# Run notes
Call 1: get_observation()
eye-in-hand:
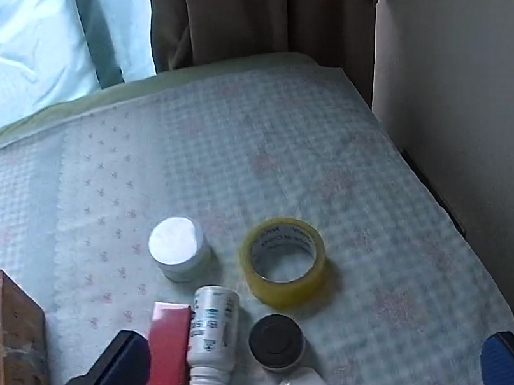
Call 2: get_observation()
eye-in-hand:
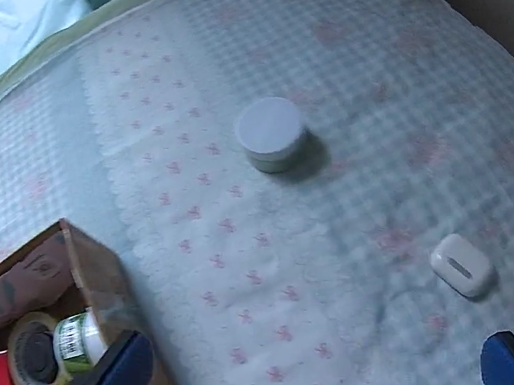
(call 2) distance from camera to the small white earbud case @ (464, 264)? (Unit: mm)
336
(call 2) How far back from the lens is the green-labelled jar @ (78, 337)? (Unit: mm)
284
